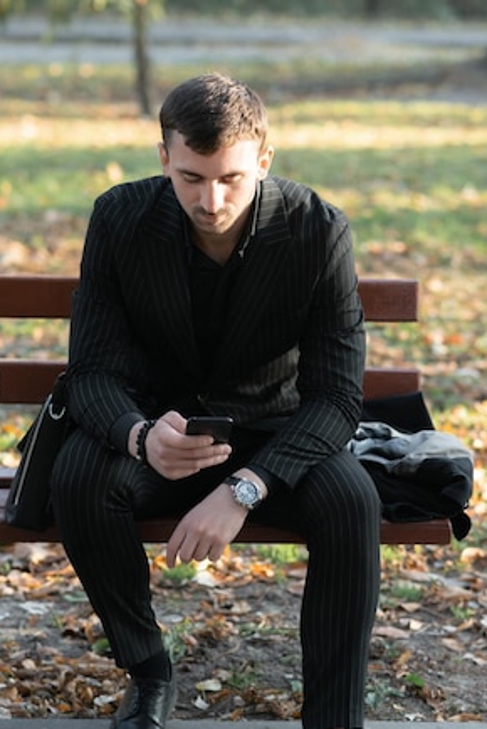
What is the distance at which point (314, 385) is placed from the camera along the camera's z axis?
6.84m

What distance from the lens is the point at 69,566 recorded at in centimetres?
904

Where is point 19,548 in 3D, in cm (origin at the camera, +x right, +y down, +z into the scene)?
(-71, 58, 931)

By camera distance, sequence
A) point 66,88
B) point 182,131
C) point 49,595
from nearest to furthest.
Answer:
point 182,131 → point 49,595 → point 66,88

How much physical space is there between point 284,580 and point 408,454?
1.98 m

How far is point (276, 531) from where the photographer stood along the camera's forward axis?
6770 mm

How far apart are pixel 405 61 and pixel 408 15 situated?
1837 centimetres

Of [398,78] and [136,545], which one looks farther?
[398,78]

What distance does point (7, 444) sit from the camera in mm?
10943

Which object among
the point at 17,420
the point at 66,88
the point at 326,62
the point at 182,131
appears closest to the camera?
the point at 182,131

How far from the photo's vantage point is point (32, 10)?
5426 cm

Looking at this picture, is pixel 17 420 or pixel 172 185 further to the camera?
pixel 17 420

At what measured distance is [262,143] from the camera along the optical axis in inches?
260

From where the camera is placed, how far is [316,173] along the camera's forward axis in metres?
21.5

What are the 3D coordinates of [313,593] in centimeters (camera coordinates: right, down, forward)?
(15, 50, 647)

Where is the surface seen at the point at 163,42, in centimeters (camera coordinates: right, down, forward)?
(-120, -482, 4441)

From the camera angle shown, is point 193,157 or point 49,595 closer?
point 193,157

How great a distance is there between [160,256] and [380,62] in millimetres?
32218

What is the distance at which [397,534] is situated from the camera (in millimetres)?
6826

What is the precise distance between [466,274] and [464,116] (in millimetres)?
12565

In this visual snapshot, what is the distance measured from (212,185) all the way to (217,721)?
135 centimetres

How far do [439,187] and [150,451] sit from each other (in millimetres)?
14628

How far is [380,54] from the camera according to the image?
4211 centimetres
